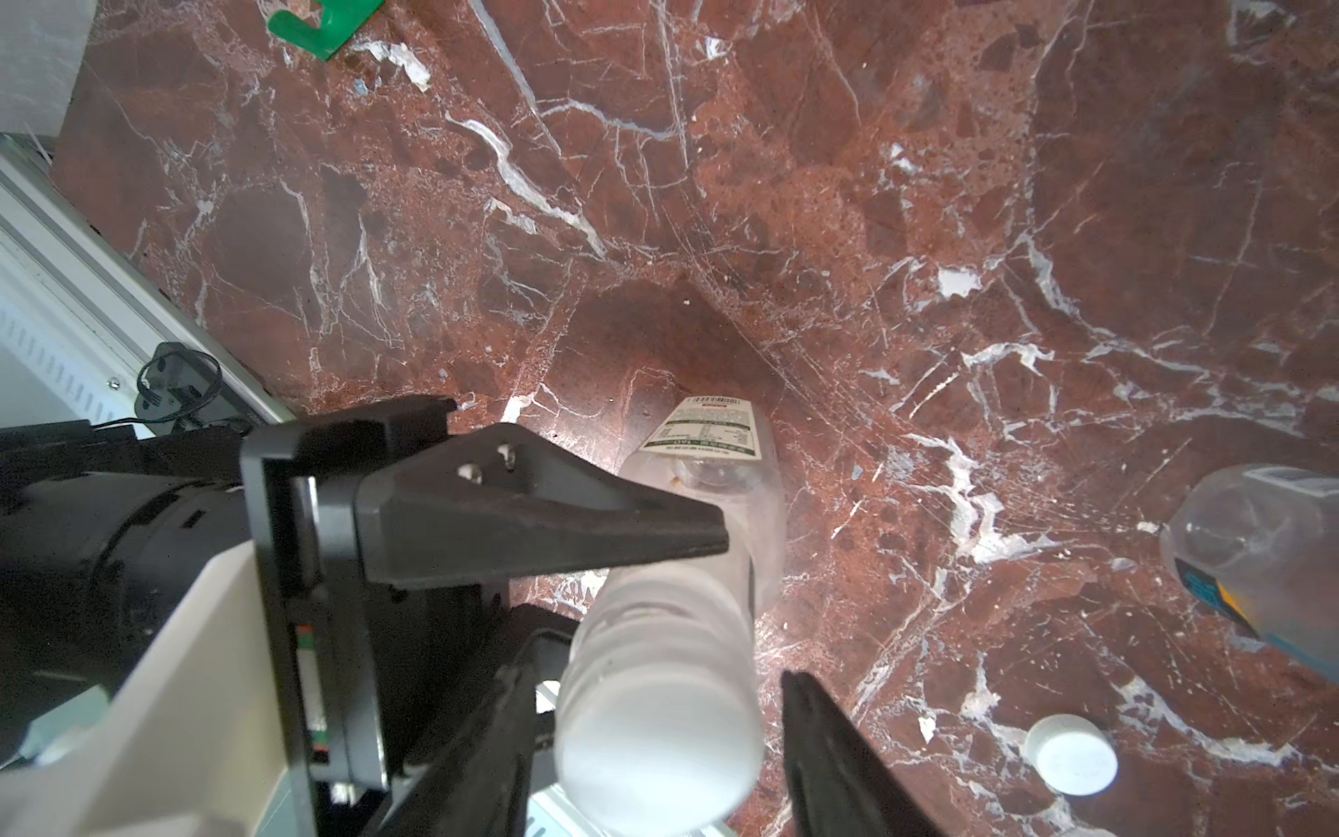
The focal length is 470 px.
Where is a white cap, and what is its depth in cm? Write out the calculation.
Position in the image: (1067, 748)
Endpoints: (1043, 778), (1099, 731)
Span in pixels = √((1099 − 1043)² + (778 − 731)²) = 73 px
True span ≈ 4.0 cm
Depth = focal length × true span / span in pixels = 470 × 4.0 / 73 = 25.8 cm
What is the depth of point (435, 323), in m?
0.313
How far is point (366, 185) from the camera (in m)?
0.307
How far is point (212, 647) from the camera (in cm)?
8.7
